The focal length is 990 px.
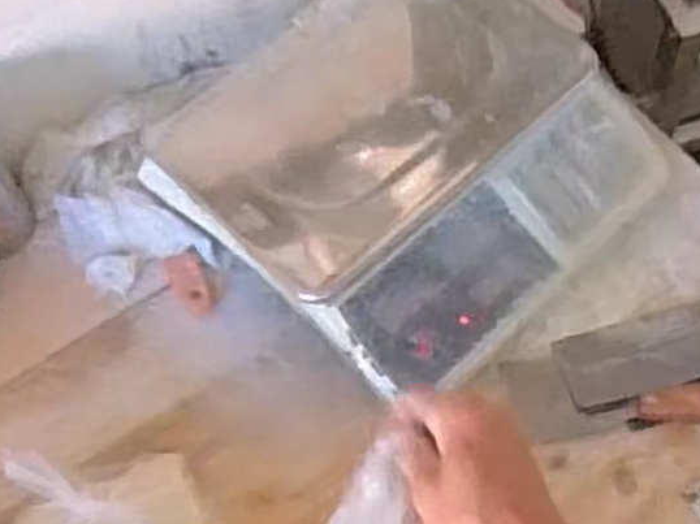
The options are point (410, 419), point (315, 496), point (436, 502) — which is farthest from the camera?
point (315, 496)

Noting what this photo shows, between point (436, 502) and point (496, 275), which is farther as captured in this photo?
point (496, 275)

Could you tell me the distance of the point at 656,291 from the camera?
81.8 cm

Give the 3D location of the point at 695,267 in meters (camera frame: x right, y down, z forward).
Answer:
(0.293, 0.004, 0.827)

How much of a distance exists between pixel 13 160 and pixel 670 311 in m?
0.58

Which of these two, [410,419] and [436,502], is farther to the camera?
[410,419]

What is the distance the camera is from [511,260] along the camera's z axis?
782 millimetres

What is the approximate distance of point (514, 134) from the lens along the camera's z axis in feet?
2.61

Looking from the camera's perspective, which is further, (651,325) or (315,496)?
(651,325)

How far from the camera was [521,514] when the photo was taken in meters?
0.49

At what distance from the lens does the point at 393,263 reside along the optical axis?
0.76m

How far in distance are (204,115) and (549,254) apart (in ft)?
0.99

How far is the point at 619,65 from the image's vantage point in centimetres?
139.4

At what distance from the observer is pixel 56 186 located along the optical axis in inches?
35.87

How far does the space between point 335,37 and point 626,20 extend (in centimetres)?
64.2

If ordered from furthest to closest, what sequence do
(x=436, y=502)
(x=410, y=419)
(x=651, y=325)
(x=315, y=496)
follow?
(x=651, y=325)
(x=315, y=496)
(x=410, y=419)
(x=436, y=502)

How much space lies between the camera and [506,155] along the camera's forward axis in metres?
0.79

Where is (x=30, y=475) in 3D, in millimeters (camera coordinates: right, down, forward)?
(-232, 156, 727)

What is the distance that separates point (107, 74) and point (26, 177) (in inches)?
4.52

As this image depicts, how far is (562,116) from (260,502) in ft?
1.27

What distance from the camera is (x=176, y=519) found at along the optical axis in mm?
729

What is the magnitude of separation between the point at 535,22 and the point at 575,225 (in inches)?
6.81

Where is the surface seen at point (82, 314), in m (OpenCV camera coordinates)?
(-0.225, 0.045, 0.854)
